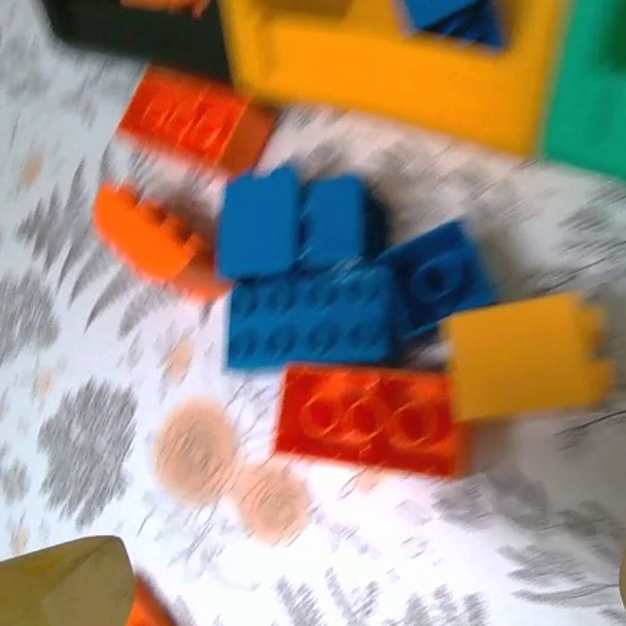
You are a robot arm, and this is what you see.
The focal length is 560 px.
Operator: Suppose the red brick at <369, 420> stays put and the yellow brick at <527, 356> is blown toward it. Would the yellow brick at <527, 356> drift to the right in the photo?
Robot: no
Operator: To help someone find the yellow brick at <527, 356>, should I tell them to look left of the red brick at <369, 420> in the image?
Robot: no
